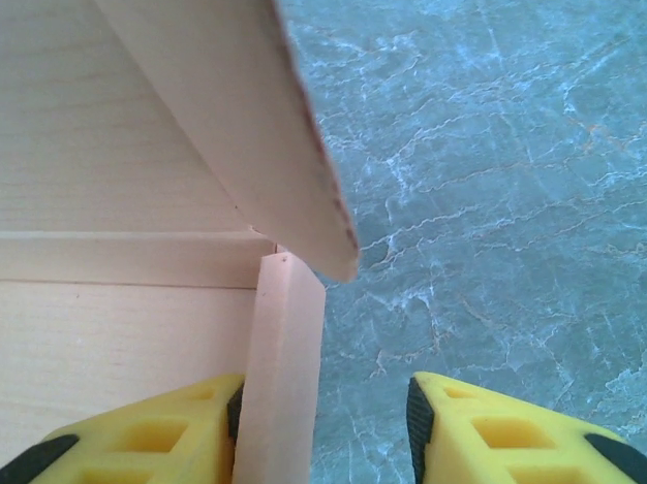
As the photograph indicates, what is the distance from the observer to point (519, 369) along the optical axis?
20.2cm

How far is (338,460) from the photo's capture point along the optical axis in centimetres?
17.0

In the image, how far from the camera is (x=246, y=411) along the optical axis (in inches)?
2.76

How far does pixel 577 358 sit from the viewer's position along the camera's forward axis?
0.694 feet

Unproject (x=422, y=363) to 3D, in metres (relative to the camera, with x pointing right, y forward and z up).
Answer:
(0.047, 0.191, -0.058)

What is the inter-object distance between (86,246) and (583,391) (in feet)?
0.777

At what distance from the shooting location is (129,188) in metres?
0.094

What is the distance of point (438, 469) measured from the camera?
0.073 metres

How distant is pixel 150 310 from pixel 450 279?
14.2 cm

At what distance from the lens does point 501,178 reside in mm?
234

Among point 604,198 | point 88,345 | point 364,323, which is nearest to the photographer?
point 88,345

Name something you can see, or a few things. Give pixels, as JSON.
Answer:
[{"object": "raised strip", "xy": [288, 367]}]

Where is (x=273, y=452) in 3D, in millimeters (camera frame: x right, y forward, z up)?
(-9, 71, -37)

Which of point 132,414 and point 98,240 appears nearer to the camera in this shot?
point 132,414

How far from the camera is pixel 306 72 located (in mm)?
223

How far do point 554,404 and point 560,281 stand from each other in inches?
2.60

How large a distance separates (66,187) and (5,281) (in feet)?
0.307

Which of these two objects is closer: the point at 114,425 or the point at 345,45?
the point at 114,425
